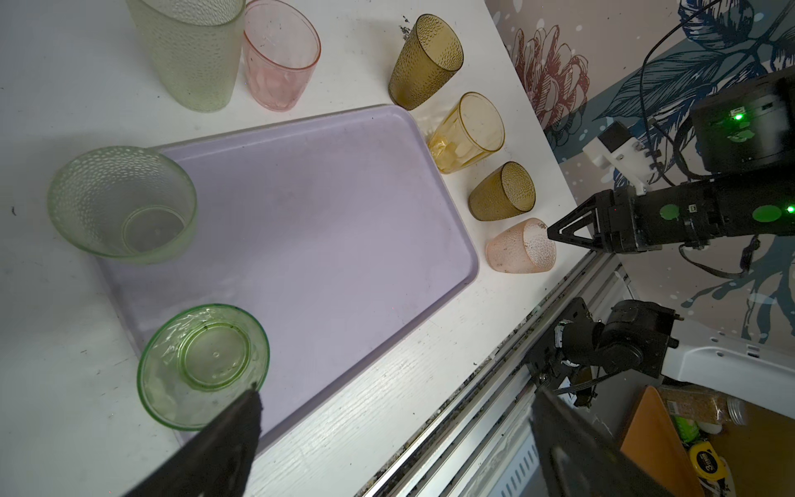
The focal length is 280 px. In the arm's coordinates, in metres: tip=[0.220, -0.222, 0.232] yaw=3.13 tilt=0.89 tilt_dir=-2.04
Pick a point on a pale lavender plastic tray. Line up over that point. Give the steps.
Pale lavender plastic tray: pixel (332, 244)
Spot straight below the gripper: (286, 361)
Error right in the image ~ 0.038 m
Error up in the image ~ 0.117 m
Image right, in the arm's axes = (cos(yaw), sin(yaw)) = (cos(3.13), sin(3.13)) = (-1.000, 0.012)
Image up, in the arm's axes = (-sin(yaw), cos(yaw)) = (-0.012, -1.000)
Move = error right * image right + error up * image up = 0.038 * (-1.000, 0.012) + 0.117 * (-0.012, -1.000) = (-0.039, -0.117) m
New position = tip + move = (0.220, -0.222) + (-0.039, -0.117) = (0.181, -0.339) m
Length of the move = sqrt((-0.039)**2 + (-0.117)**2) = 0.123 m
Lined up to begin with (within 0.02 m)? 0.123 >= 0.02, so no
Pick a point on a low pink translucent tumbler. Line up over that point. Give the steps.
Low pink translucent tumbler: pixel (283, 40)
Spot straight below the gripper: (286, 361)
Error right in the image ~ -0.045 m
Error up in the image ~ 0.316 m
Image right, in the arm's axes = (cos(yaw), sin(yaw)) = (cos(3.13), sin(3.13)) = (-1.000, 0.012)
Image up, in the arm's axes = (-sin(yaw), cos(yaw)) = (-0.012, -1.000)
Move = error right * image right + error up * image up = -0.045 * (-1.000, 0.012) + 0.316 * (-0.012, -1.000) = (0.041, -0.317) m
New position = tip + move = (0.220, -0.222) + (0.041, -0.317) = (0.261, -0.539) m
Length of the move = sqrt(0.041**2 + (-0.317)**2) = 0.320 m
Lined up to begin with (within 0.02 m)? 0.320 >= 0.02, so no
